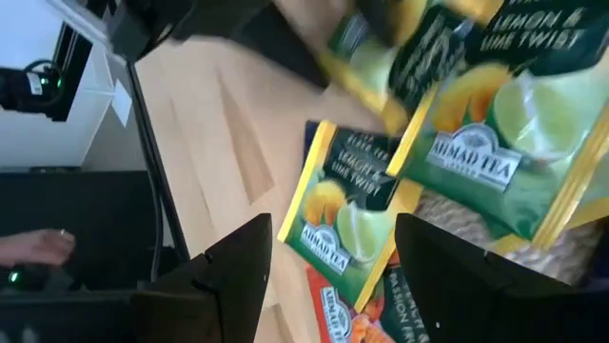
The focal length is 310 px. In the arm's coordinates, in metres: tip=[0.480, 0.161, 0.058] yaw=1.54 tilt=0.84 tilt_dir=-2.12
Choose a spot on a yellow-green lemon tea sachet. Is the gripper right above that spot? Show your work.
Yellow-green lemon tea sachet: pixel (349, 200)
Spot straight below the gripper: (394, 214)
Gap right in the picture: about -0.026 m
Gap up in the picture: about 0.005 m
Picture right, in the arm's axes = (cos(yaw), sin(yaw)) = (cos(1.54), sin(1.54)) = (0.031, 1.000)
Picture up, in the arm's axes = (-sin(yaw), cos(yaw)) = (-1.000, 0.031)
Move = gap right * picture right + gap up * picture up = -0.026 * (0.031, 1.000) + 0.005 * (-1.000, 0.031) = (-0.006, -0.026) m
New position = tip + move = (0.480, 0.161) + (-0.006, -0.026) = (0.474, 0.135) m
Distance to move = sqrt((-0.006)^2 + (-0.026)^2) = 0.027 m
Lined up (within 0.02 m)? 0.027 >= 0.02, so no
